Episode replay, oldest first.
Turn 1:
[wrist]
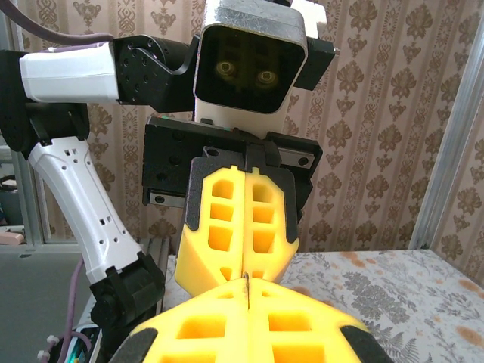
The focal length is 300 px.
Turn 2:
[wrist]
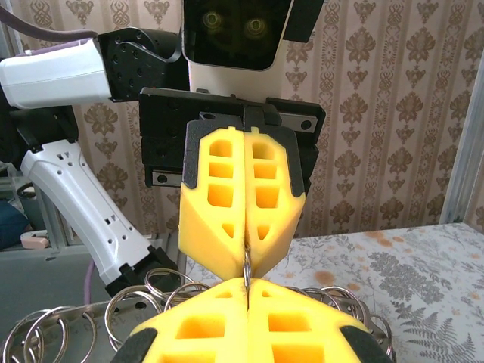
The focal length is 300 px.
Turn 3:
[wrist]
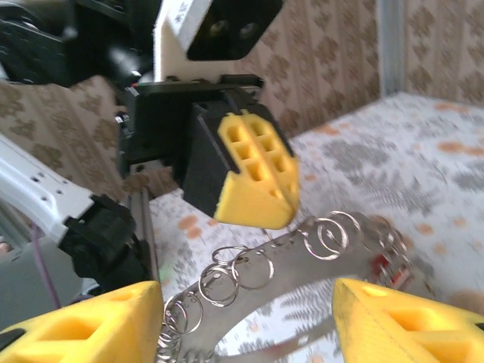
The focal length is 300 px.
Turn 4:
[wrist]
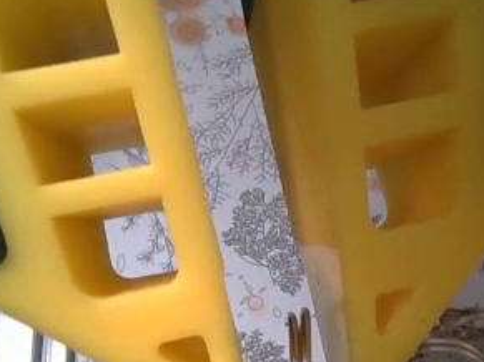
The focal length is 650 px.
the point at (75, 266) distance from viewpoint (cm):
7.0
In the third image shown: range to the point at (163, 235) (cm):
54.7
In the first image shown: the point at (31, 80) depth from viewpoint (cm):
33.6
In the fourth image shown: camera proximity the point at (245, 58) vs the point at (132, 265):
point at (132, 265)
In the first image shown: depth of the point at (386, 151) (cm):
77.2
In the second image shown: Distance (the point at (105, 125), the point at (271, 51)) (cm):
59.1
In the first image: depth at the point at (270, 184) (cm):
14.2
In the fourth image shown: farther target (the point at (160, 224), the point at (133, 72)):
point at (160, 224)
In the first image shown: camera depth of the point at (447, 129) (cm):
77.2
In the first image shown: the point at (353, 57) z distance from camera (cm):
67.4
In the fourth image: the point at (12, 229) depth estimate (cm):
6.6
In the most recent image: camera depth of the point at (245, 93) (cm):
46.4
